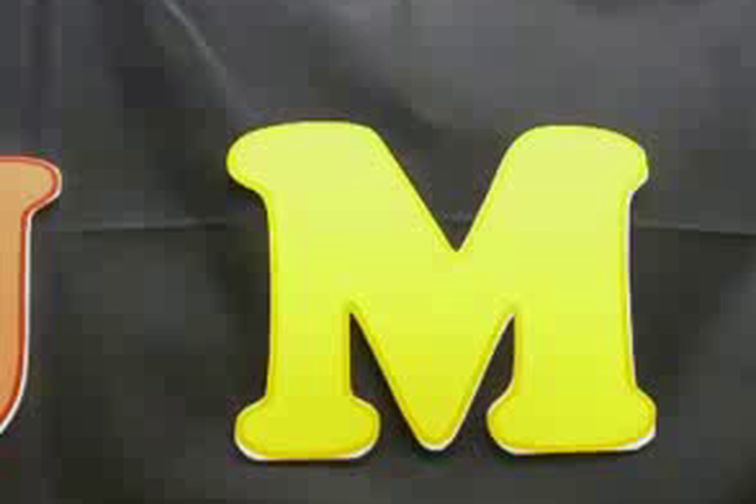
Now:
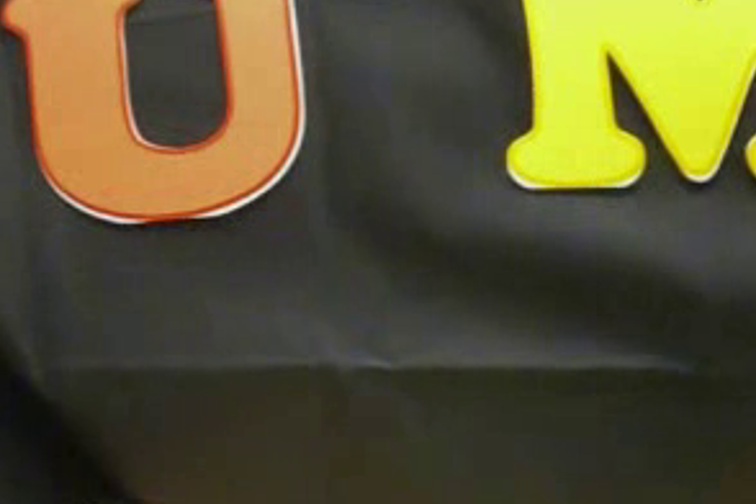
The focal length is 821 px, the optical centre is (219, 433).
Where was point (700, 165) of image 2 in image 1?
[437, 434]
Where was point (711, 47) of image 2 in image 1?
[461, 304]
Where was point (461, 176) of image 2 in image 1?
[189, 440]
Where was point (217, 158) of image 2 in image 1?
out of view
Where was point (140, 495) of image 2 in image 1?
out of view
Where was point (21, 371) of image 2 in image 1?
out of view
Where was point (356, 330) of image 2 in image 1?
out of view
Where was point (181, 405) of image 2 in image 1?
out of view
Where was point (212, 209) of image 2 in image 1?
out of view
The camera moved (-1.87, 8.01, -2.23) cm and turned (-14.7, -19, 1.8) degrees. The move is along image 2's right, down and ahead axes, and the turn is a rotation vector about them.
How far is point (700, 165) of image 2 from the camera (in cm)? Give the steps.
In image 1: (437, 434)
Lens distortion: too large to triangulate
Estimated depth ~ 54.6 cm
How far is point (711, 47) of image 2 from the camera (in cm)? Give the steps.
In image 1: (461, 304)
Lens distortion: too large to triangulate
Estimated depth ~ 50.6 cm
